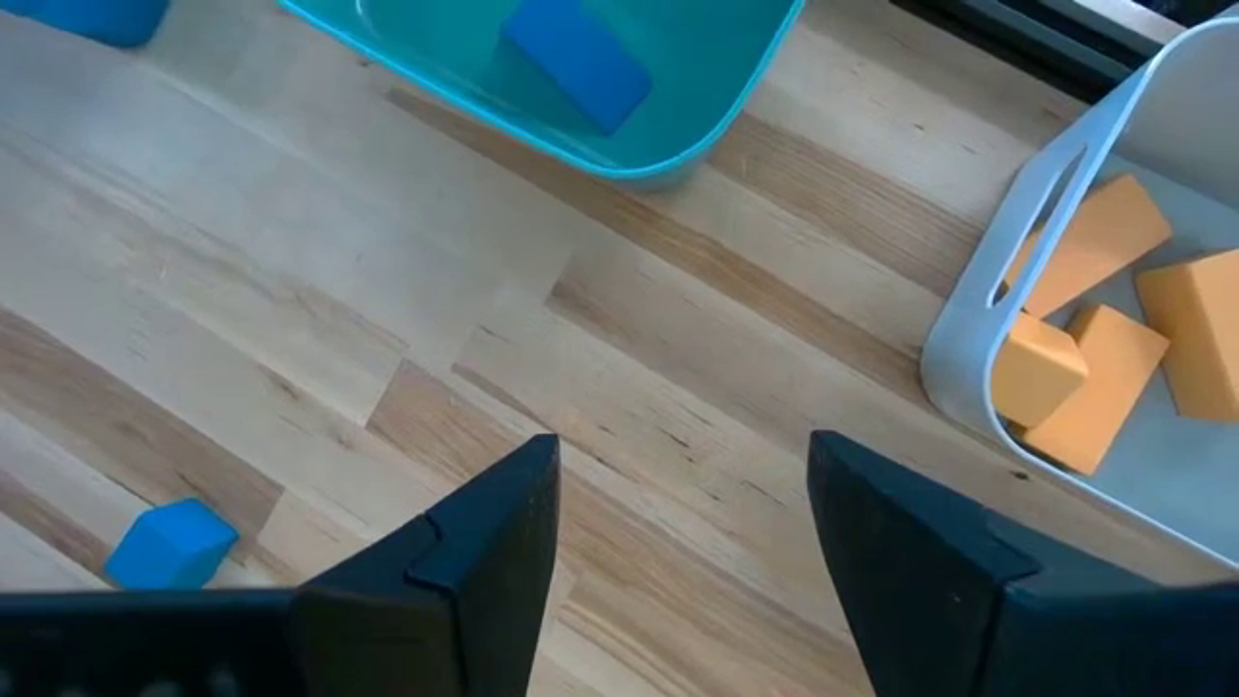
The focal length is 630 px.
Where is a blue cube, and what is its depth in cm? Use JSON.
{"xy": [179, 541], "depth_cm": 26.8}
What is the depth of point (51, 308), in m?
0.304
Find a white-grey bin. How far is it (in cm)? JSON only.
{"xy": [1158, 132], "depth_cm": 23.1}
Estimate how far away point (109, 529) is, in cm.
30.1
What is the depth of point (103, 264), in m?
0.301
